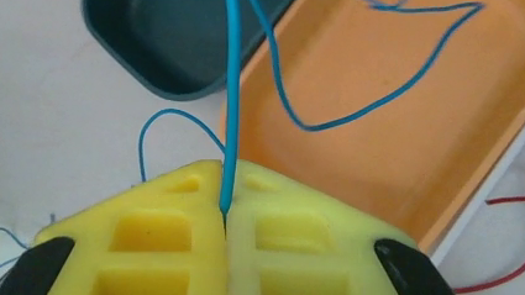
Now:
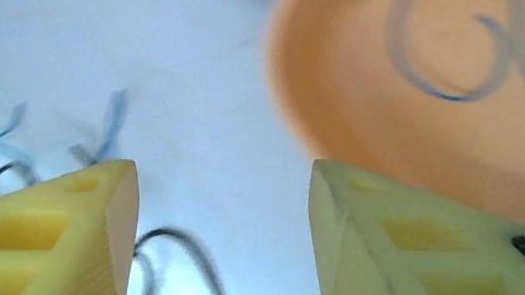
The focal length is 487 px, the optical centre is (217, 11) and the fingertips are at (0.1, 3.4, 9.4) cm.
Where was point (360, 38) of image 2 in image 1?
[278, 116]
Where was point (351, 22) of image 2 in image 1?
[270, 106]
